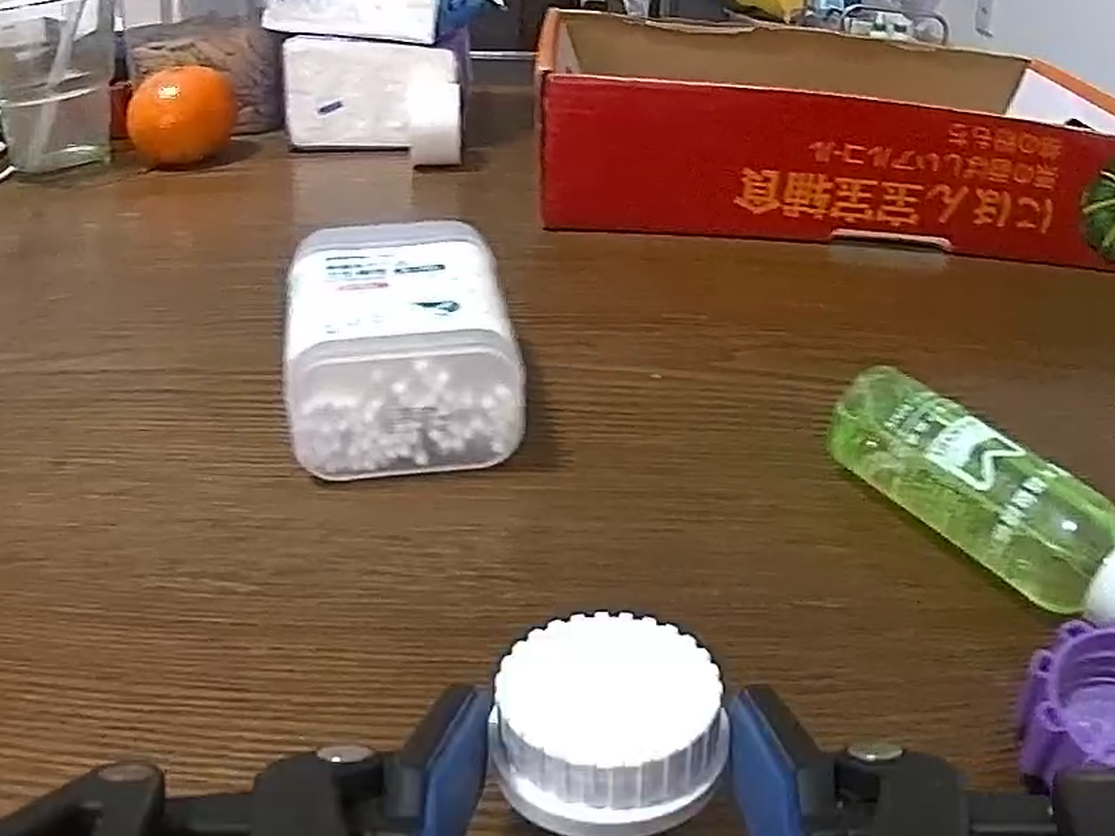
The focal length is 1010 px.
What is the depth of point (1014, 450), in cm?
24.5
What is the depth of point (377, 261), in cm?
29.2
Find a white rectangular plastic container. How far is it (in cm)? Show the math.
Position in the image: (404, 376)
Opposite edges: (283, 359), (513, 337)
Size in pixels = √((513 − 283)² + (359 − 337)²) = 231 px
Real size ≈ 6.1 cm
Depth = focal length × real size ÷ size in pixels = 1010 × 6.1 ÷ 231 = 26.7 cm
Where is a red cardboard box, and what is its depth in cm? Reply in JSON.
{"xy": [741, 133], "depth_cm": 41.8}
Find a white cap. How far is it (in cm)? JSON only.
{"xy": [606, 723], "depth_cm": 14.7}
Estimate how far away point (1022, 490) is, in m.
0.236
